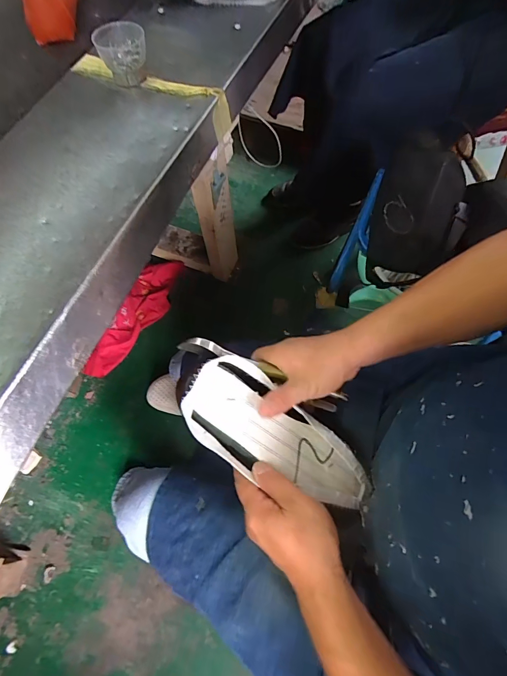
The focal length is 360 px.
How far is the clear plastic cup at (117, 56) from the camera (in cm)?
47.0
